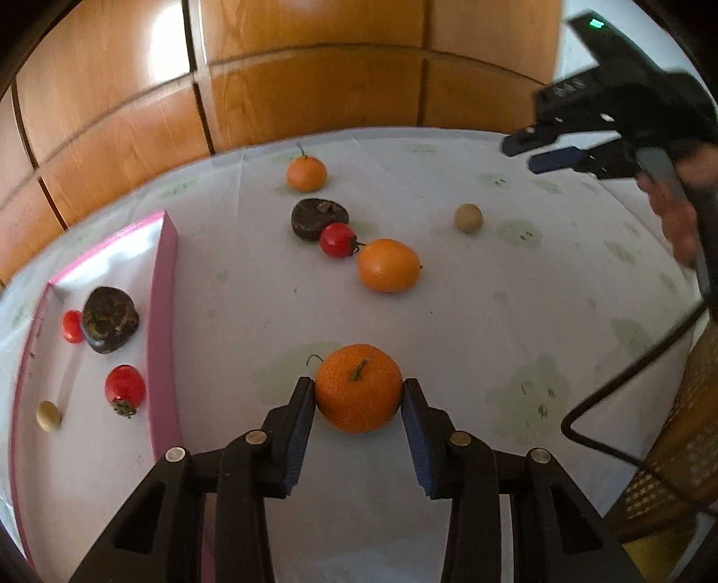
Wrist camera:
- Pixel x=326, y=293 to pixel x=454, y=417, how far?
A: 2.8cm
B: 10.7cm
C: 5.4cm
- B
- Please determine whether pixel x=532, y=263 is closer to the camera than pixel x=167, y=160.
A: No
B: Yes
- B
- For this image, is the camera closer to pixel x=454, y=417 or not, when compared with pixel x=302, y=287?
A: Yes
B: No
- A
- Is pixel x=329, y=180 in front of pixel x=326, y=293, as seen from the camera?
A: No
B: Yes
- A
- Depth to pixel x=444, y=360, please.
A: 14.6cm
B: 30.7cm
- A
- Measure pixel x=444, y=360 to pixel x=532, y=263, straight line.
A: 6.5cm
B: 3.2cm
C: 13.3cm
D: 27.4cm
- C
